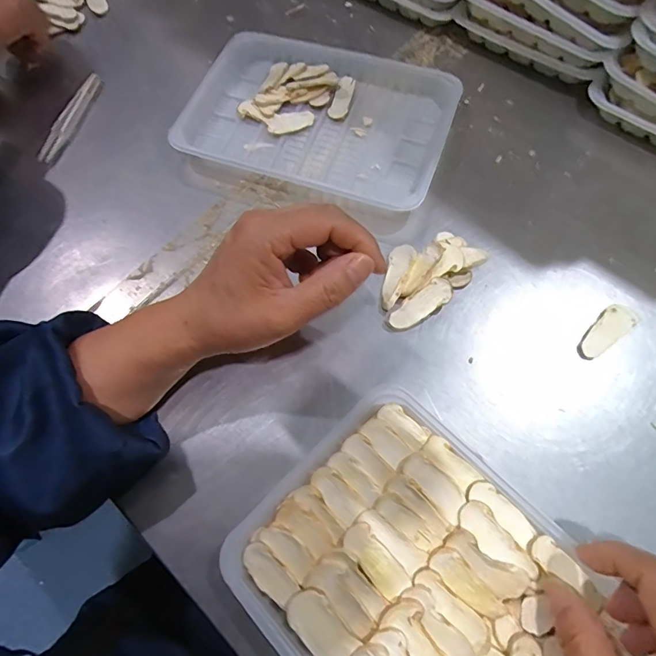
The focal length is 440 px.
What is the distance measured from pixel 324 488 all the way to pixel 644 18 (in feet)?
1.391

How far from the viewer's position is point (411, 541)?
0.263m

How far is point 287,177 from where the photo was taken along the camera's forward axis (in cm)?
39.4

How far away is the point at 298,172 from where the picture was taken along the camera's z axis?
15.46 inches

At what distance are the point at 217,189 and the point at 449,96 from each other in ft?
0.752

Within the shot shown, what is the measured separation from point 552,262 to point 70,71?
1.670 feet

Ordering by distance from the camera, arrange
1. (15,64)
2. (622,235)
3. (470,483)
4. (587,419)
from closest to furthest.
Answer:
(470,483) → (587,419) → (622,235) → (15,64)

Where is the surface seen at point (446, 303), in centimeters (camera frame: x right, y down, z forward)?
(9.1, -1.9, 33.8)

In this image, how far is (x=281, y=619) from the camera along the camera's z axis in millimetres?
259

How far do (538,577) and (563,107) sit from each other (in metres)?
0.399

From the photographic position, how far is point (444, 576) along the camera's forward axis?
252 millimetres

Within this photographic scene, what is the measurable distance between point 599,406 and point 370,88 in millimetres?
346

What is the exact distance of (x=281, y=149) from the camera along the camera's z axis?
40.1 cm

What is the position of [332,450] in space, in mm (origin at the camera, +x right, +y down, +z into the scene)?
(3, 80, 284)

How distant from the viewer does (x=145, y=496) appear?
0.995 feet

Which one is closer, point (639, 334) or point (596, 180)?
point (639, 334)

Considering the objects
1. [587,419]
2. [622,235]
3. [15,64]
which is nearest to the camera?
[587,419]

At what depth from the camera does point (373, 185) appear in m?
0.385

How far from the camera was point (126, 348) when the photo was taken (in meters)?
0.275

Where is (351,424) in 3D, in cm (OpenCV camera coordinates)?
(1.5, 6.4, 28.9)

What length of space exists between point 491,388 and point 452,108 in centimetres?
25.5

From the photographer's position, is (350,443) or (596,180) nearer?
(350,443)

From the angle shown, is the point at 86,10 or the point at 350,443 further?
the point at 86,10
